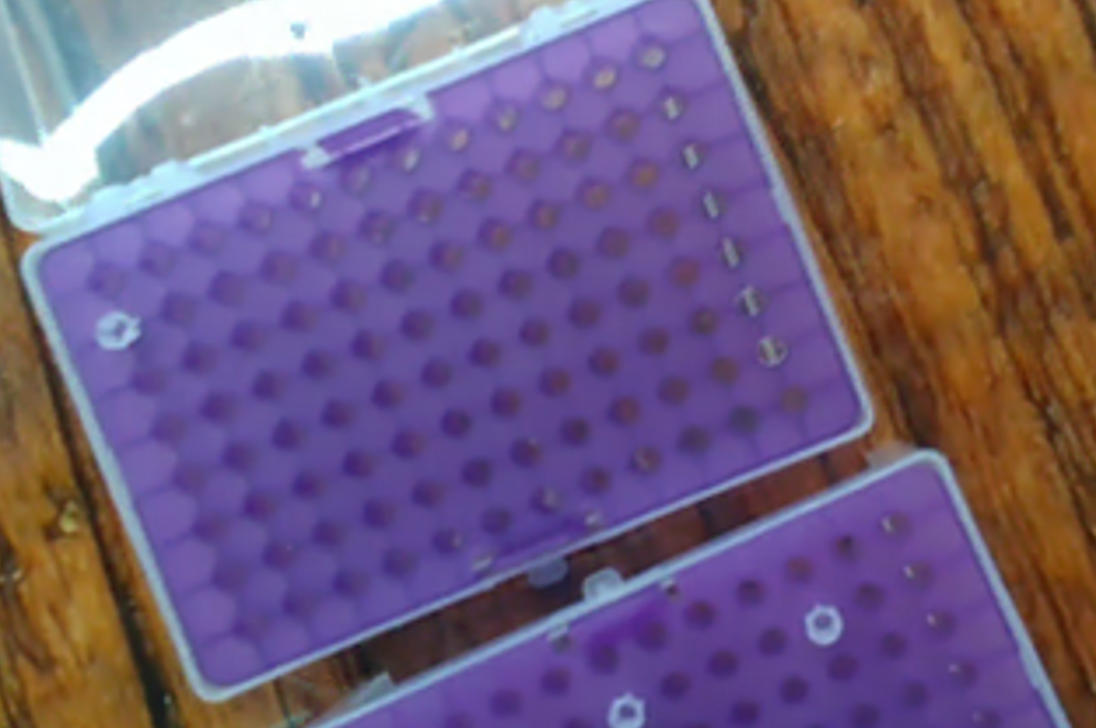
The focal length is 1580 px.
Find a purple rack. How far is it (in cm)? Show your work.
Location: (442, 344)
Edges: (111, 479), (787, 200)
Size in the image = sqrt((787 - 111)**2 + (479 - 200)**2) = 731 px
Actual size ~ 12.1 cm
Distance from the camera = focal length * actual size / size in the image = 1580 * 12.1 / 731 = 26.2 cm
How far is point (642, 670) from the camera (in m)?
0.261
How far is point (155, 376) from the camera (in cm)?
26.2
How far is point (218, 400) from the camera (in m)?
0.262
